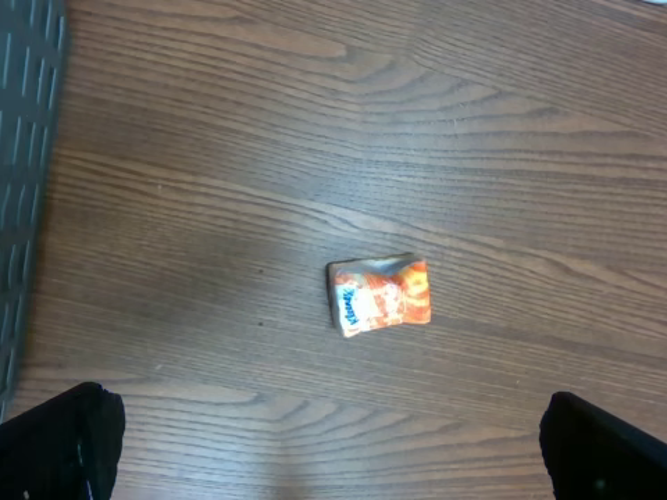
[request] Estimate how far from the lens pixel column 142, row 38 is. I need it in mm.
[reply] 322 millimetres
[request] depth from camera for pixel column 242, row 206
I need it in mm.
[reply] 348 millimetres
[request] Along the viewing direction, how far away is pixel column 303, row 168 (mm)?
[reply] 352 millimetres
[request] camera to pixel column 239, row 36 distance pls
I need it in mm.
[reply] 333 millimetres
[request] Tell me the distance between the camera and pixel column 336, row 343. I need it in mm.
[reply] 373 millimetres
[request] Find the depth of pixel column 361, row 267. I need it in mm.
[reply] 364 millimetres
[request] please estimate depth for pixel column 331, row 438
I need it in mm.
[reply] 383 millimetres
